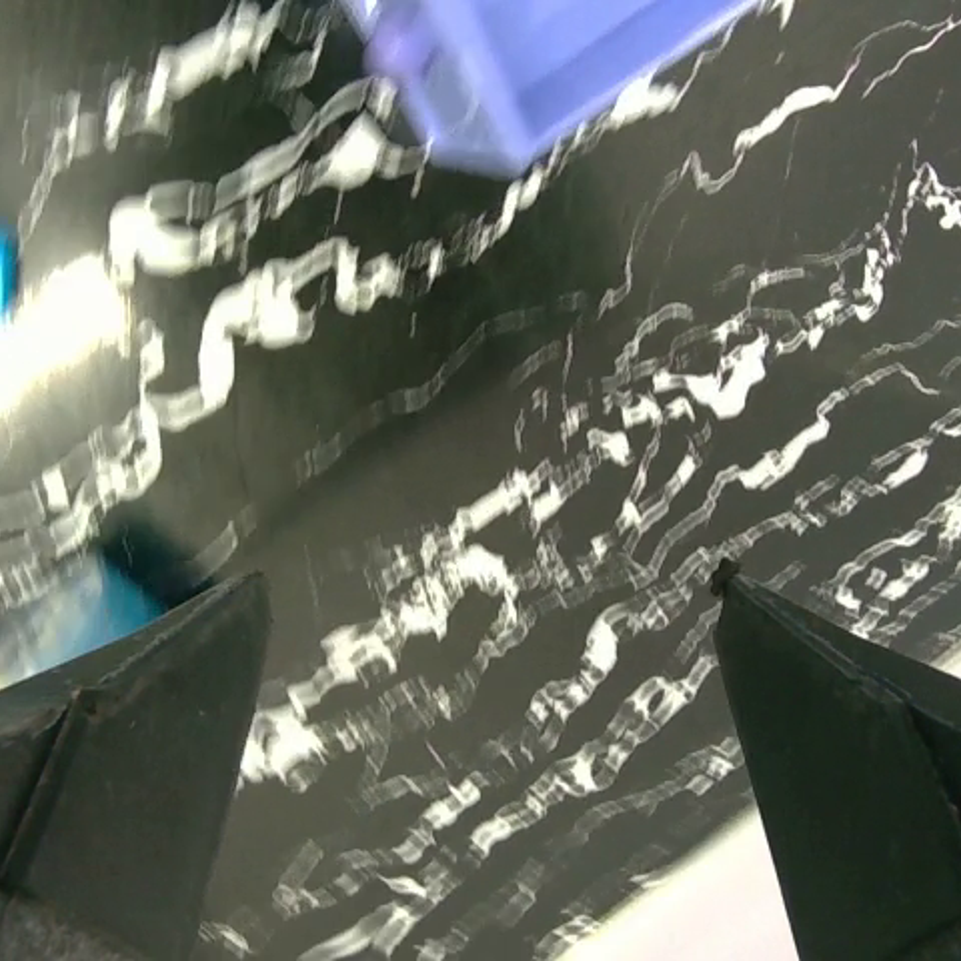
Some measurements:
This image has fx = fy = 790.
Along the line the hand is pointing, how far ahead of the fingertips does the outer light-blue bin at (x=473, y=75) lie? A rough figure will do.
Approx. 0.13 m.
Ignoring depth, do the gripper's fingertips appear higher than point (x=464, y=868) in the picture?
Yes.
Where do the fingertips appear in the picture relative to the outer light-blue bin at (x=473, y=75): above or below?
Below.
